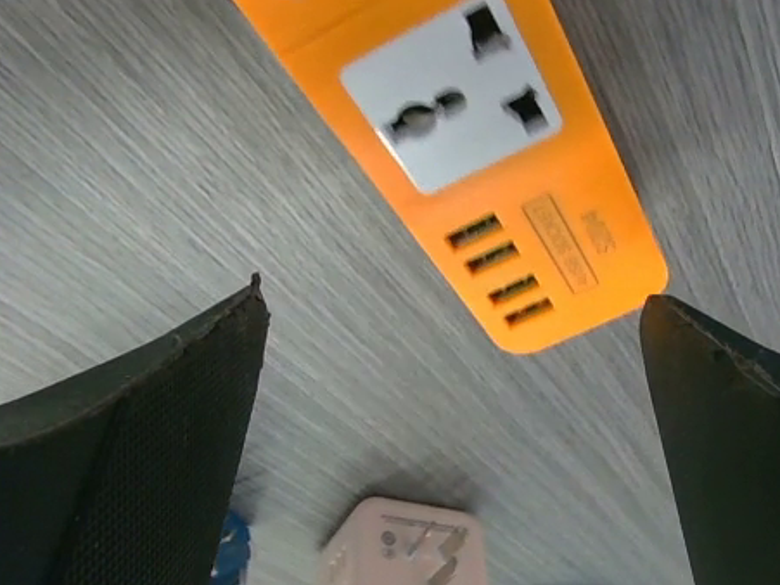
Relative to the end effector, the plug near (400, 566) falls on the left.
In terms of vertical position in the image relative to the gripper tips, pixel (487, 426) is further down.
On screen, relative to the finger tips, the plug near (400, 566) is lower.
